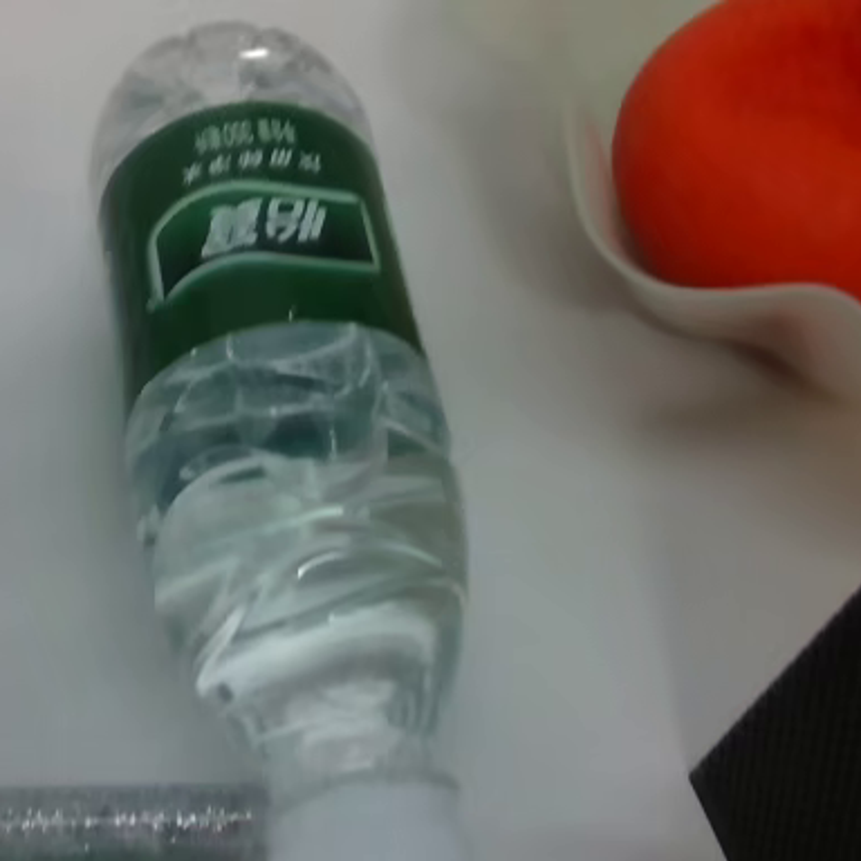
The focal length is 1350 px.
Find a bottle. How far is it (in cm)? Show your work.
Pixel: (285, 442)
Edges: (140, 517), (446, 456)
Size in pixels = sqrt((446 - 140)^2 + (517 - 456)^2) = 312 px
True size: about 5.4 cm
Distance = focal length * true size / size in pixels = 1350 * 5.4 / 312 = 23.4 cm
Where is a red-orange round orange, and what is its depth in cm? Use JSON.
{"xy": [803, 140], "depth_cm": 28.2}
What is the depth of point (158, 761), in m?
0.254
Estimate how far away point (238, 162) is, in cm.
25.1
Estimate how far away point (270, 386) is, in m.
0.229
